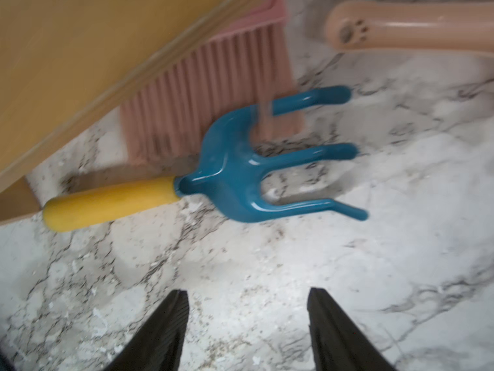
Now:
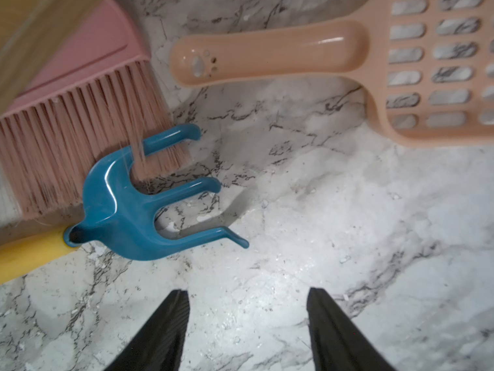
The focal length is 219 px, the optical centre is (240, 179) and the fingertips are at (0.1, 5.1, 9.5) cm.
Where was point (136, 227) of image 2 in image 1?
[244, 186]
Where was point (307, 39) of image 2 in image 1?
[474, 17]
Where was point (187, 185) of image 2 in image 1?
[307, 151]
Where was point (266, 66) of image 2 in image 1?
[420, 39]
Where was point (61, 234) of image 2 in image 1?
[172, 182]
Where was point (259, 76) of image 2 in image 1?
[409, 48]
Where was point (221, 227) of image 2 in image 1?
[327, 199]
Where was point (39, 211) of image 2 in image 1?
[147, 158]
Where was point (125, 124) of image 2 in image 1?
[255, 82]
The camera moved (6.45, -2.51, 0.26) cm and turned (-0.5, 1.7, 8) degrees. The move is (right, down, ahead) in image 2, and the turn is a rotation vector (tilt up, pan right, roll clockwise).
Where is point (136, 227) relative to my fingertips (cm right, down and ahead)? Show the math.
Match in image 1: (244, 186)
Lens distortion: small
With the camera's turn undone = (244, 186) rotated by (0.5, -1.7, -8) degrees = (238, 184)
Parallax in x = 238 - 136 = 102 px
Pixels from centre = 238 - 240 = -2 px
Depth = (focal length * move right - pixels from centre * move ahead) / parallax = (219 * 6.45 - (-2) * 0.26) / 102 = (1412.55 - (-0.52)) / 102 = 1413.07 / 102 = 13.9 cm
Right of the camera ≈ -6.6 cm
Down from the camera ≈ 2.8 cm
Offset = (right, down, depth) - fingertips = (-6.6, 2.8, 13.9) - (0.1, 5.1, 9.5) = (-6.7, -2.3, 4.4) cm
Would closing now pinch that exact spot? no
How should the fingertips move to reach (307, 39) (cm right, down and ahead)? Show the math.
Match in image 1: (474, 17)
Lens distortion: small
With the camera's turn undone = (474, 17) rotated by (0.5, -1.7, -8) degrees = (438, -11)
Parallax in x = 438 - 307 = 131 px
Pixels from centre = 438 - 240 = 198 px
Depth = (focal length * move right - pixels from centre * move ahead) / parallax = (219 * 6.45 - 198 * 0.26) / 131 = (1412.55 - 51.48) / 131 = 1361.07 / 131 = 10.4 cm
Right of the camera ≈ 3.1 cm
Down from the camera ≈ -6.2 cm
Offset = (right, down, depth) - fingertips = (3.1, -6.2, 10.4) - (0.1, 5.1, 9.5) = (3.0, -11.3, 0.9) cm
Would closing now pinch that exact spot? no
